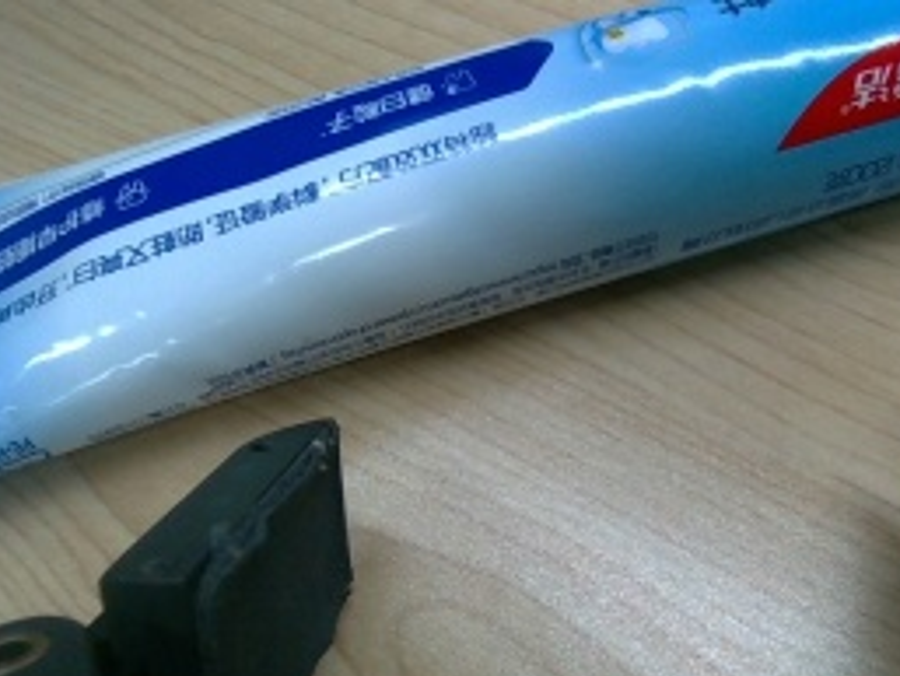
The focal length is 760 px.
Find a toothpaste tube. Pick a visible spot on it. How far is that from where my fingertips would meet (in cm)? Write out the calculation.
Where the fingertips would meet: pixel (626, 464), depth ≈ 11.2 cm
Toothpaste tube: pixel (64, 306), depth ≈ 10.1 cm
Forward = object depth − fingertip depth = 10.1 − 11.2 = -1.1 cm
Right of the fingertips ≈ -7.6 cm
Down from the fingertips ≈ -2.2 cm
Total distance = √(forward² + right² + down²) = √((-1.1)² + (-7.6)² + (-2.2)²) = 8.0 cm
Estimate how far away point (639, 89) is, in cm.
10.4
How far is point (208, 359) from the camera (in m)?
0.103
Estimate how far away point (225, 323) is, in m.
0.102
